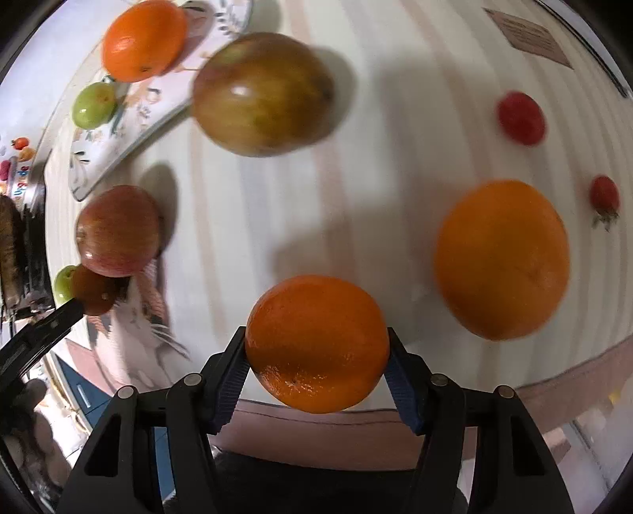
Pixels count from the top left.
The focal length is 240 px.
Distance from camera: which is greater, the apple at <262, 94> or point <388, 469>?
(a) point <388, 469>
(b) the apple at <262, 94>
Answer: a
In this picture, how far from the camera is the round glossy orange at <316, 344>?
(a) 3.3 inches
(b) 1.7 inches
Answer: a
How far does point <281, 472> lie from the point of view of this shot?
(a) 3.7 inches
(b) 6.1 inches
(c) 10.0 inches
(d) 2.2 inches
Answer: b
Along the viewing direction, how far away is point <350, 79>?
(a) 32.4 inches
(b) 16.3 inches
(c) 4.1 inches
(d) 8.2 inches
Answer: c
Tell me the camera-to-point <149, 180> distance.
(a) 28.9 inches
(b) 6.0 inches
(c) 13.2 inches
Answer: b
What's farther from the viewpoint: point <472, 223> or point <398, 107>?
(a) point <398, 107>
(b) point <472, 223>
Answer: a
